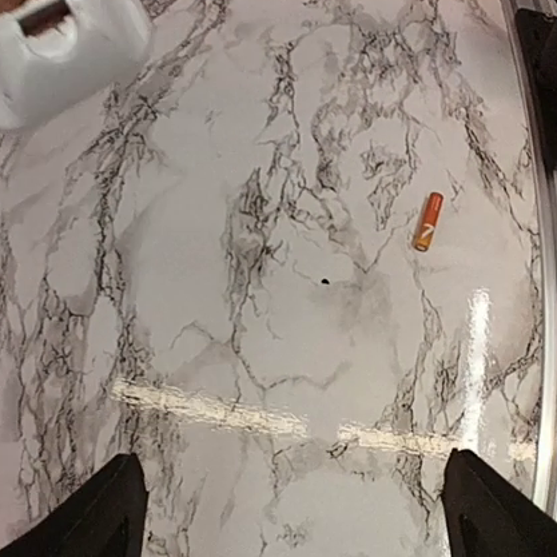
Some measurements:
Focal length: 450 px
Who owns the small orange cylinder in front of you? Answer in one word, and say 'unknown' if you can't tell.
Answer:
Unknown
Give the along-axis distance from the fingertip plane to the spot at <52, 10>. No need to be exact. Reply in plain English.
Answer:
That'd be 37 millimeters.
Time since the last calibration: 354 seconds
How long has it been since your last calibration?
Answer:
354 seconds
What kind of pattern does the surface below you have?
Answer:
Grey marble-like veins on white
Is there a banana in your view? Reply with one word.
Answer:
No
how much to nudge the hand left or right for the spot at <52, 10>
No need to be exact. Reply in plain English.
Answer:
Just about 56 millimeters left.
